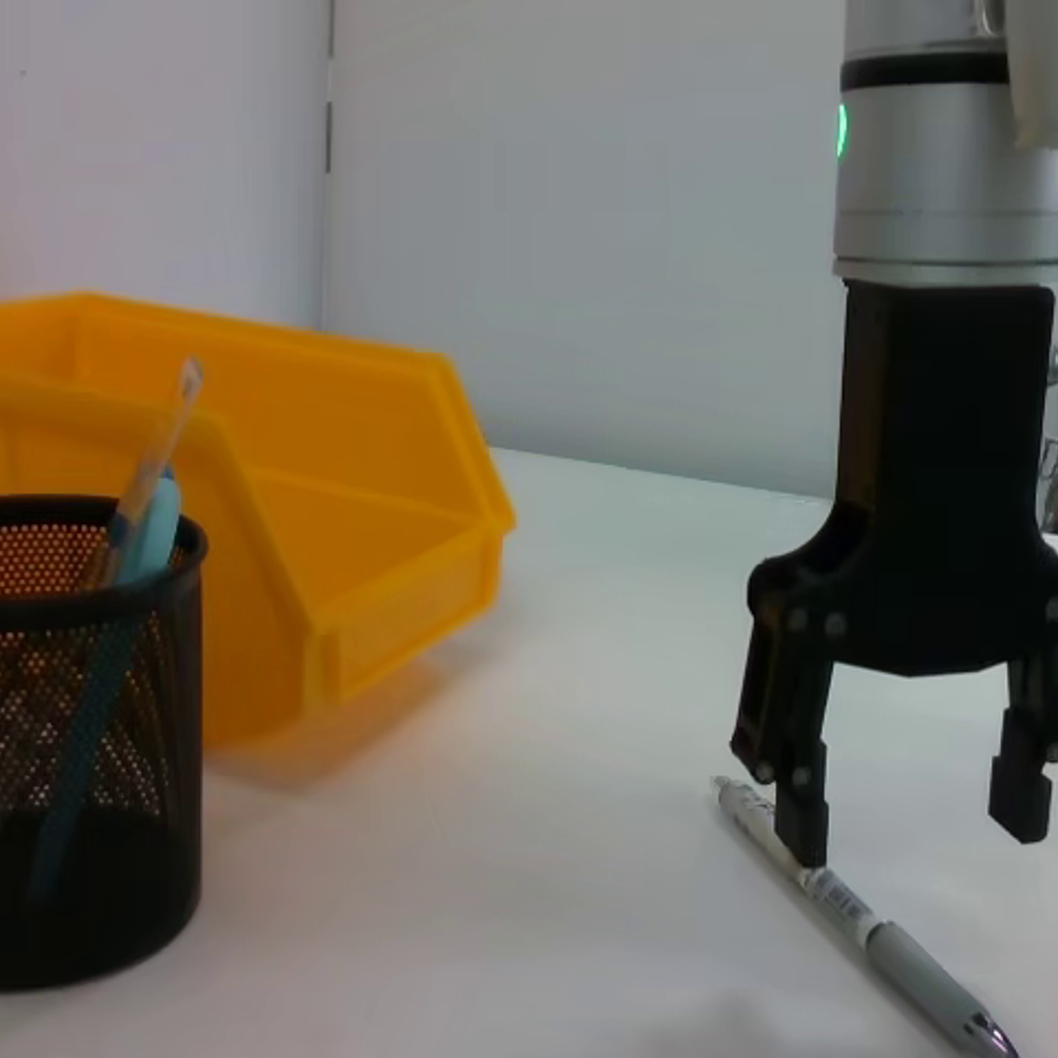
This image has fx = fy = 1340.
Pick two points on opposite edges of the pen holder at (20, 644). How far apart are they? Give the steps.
True size ≈ 12.7 cm
Edge pixels: (63, 499), (63, 984)
Apparent size = 984 - 499 = 485 px
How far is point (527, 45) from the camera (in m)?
0.82
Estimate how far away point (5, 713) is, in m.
0.31
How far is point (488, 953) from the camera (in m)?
0.36
